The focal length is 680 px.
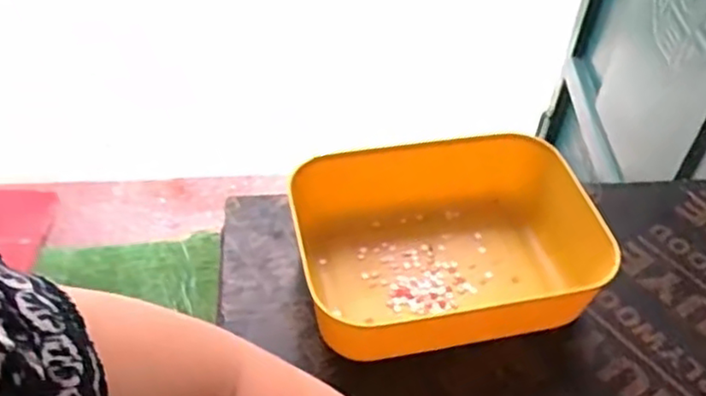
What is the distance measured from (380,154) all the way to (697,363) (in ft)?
0.80

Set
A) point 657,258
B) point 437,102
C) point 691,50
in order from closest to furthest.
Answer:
1. point 657,258
2. point 691,50
3. point 437,102

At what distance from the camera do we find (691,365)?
0.43 m

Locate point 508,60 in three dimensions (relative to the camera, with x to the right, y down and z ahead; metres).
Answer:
(0.296, -0.263, 1.304)

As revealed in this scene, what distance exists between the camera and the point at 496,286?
47.2cm

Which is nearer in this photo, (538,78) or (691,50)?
(691,50)

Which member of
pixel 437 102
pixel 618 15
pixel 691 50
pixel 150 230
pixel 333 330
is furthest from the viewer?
pixel 150 230

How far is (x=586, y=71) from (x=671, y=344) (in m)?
0.92

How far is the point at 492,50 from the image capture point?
4.048 feet

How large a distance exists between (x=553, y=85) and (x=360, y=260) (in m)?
1.09

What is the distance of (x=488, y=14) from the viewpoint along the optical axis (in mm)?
1155

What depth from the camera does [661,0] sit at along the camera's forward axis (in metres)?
0.98

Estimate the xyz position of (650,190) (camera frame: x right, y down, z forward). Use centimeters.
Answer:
(24.0, -0.6, 55.0)

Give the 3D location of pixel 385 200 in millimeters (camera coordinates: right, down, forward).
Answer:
(23, 2, 496)

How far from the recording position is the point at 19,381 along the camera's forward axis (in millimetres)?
229

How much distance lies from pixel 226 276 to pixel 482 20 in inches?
32.96

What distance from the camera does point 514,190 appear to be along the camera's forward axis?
19.72 inches

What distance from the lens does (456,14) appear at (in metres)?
1.07

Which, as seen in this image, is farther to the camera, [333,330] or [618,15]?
[618,15]

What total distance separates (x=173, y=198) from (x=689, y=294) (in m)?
1.40

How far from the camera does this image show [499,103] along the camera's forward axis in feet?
4.63

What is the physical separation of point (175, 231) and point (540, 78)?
879 millimetres

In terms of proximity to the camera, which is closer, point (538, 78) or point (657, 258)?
point (657, 258)
